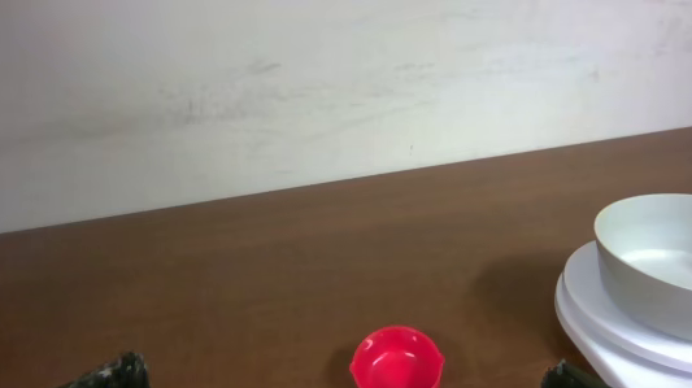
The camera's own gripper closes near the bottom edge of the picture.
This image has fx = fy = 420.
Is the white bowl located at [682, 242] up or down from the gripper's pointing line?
down
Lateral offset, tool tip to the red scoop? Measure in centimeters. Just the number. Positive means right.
+3
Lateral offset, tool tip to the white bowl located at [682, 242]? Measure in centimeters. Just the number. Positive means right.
+25
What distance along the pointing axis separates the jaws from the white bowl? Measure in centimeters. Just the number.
21
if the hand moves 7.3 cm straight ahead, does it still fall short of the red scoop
yes
